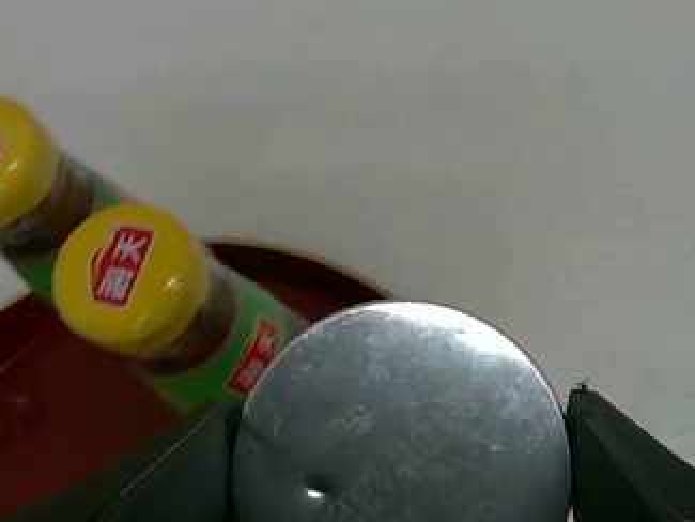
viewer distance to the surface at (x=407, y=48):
434 mm.
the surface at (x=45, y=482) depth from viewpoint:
381 mm.
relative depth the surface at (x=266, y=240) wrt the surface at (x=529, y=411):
270 mm.
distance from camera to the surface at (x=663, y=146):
383 mm.
